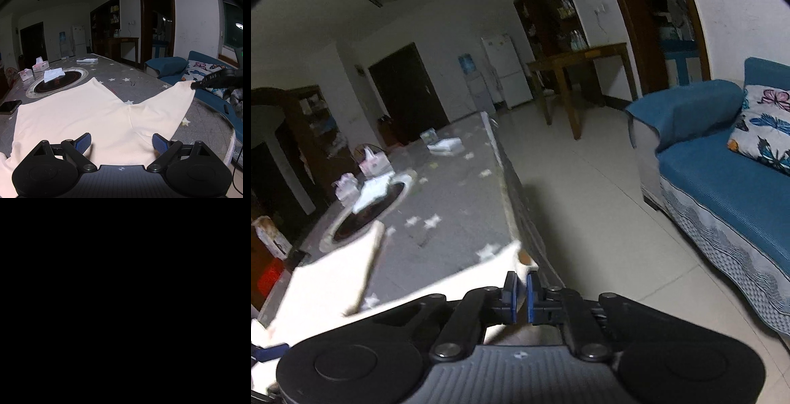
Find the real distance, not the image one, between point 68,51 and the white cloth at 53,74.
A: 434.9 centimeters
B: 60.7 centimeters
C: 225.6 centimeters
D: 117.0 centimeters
A

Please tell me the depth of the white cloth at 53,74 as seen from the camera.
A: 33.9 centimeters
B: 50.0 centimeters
B

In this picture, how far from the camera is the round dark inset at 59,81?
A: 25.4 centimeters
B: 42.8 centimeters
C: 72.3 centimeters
B

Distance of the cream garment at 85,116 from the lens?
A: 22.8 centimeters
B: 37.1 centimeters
A

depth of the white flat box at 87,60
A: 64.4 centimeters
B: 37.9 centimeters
A

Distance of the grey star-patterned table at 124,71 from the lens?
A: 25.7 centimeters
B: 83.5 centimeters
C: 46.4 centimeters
C

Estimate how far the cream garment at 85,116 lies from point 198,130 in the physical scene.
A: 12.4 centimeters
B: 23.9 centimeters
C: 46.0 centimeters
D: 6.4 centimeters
B

